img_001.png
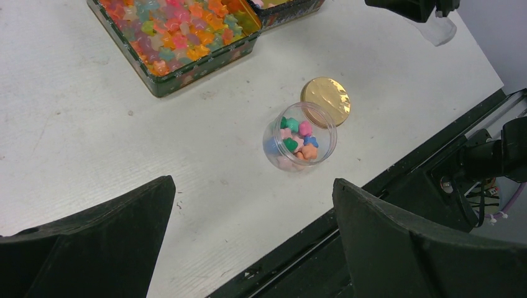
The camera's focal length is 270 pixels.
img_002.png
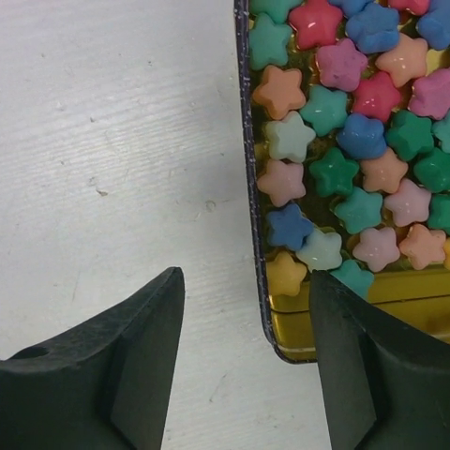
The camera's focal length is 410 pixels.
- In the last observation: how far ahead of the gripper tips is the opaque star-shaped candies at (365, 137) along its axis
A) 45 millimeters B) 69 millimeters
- B
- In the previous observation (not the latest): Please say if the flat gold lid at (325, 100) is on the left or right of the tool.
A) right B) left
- A
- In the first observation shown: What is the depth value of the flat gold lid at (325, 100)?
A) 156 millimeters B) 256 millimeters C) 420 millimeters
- C
